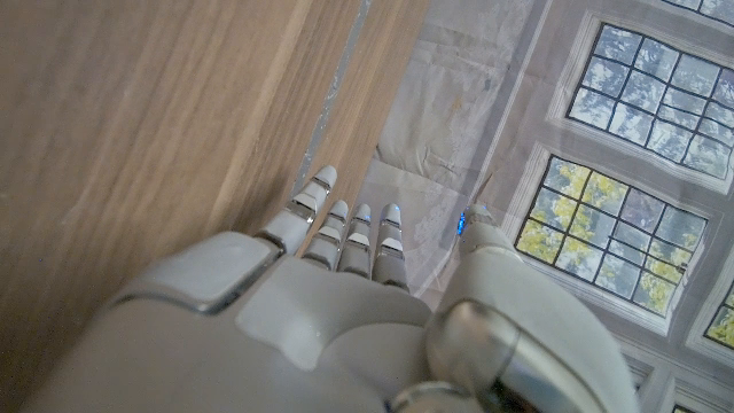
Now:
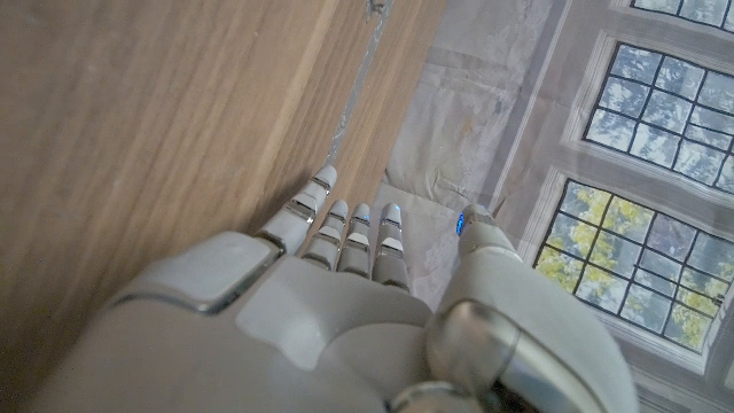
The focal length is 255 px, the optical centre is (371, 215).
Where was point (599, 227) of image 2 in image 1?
[578, 201]
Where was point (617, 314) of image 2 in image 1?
[592, 282]
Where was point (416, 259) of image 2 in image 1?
[406, 233]
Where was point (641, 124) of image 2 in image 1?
[619, 103]
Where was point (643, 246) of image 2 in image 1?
[618, 218]
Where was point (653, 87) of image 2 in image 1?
[632, 68]
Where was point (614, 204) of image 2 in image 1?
[592, 179]
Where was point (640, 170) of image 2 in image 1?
[617, 147]
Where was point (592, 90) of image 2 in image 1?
[576, 69]
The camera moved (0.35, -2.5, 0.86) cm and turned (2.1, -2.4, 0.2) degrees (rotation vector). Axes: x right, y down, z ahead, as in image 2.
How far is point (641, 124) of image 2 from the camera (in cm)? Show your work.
Match in image 1: (619, 103)
Lens distortion: small, but non-square pixels can throw off triangulation
Estimated depth: about 40.6 cm
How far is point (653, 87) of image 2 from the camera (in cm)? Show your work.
Match in image 1: (632, 68)
Lens distortion: small, but non-square pixels can throw off triangulation
Estimated depth: about 40.8 cm
